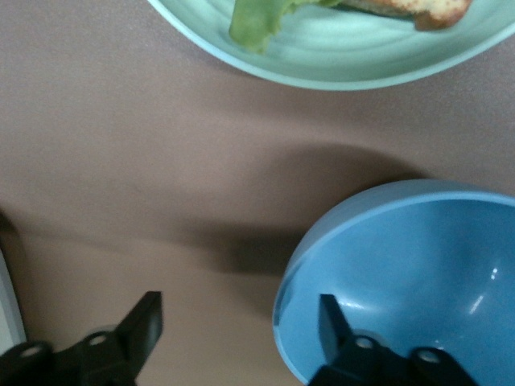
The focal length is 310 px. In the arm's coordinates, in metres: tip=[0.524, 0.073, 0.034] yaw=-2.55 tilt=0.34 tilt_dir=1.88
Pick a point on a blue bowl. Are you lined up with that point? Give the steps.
Blue bowl: pixel (414, 256)
Spot straight below the gripper: (250, 267)
Error right in the picture ≈ 0.097 m
Error up in the picture ≈ 0.018 m
Picture right, in the arm's axes = (cos(yaw), sin(yaw)) = (cos(-2.55), sin(-2.55)) = (-0.830, -0.558)
Picture up, in the arm's axes = (-sin(yaw), cos(yaw)) = (0.558, -0.830)
Move = error right × picture right + error up × picture up = 0.097 × (-0.830, -0.558) + 0.018 × (0.558, -0.830) = (-0.070, -0.069) m
Target = tip + move = (0.524, 0.073) + (-0.070, -0.069) = (0.454, 0.004) m
Distance to move = √((-0.070)² + (-0.069)²) = 0.098 m
Lined up (within 0.02 m)? 0.098 ≥ 0.02, so no
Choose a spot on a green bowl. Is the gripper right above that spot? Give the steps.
Green bowl: pixel (326, 48)
Spot straight below the gripper: (250, 267)
Error right in the picture ≈ 0.040 m
Error up in the picture ≈ 0.127 m
Picture right, in the arm's axes = (cos(yaw), sin(yaw)) = (cos(-2.55), sin(-2.55)) = (-0.830, -0.558)
Picture up, in the arm's axes = (-sin(yaw), cos(yaw)) = (0.558, -0.830)
Move = error right × picture right + error up × picture up = 0.040 × (-0.830, -0.558) + 0.127 × (0.558, -0.830) = (0.038, -0.128) m
Target = tip + move = (0.524, 0.073) + (0.038, -0.128) = (0.562, -0.055) m
Distance to move = √(0.038² + (-0.128)²) = 0.134 m
Lined up (within 0.02 m)? 0.134 ≥ 0.02, so no
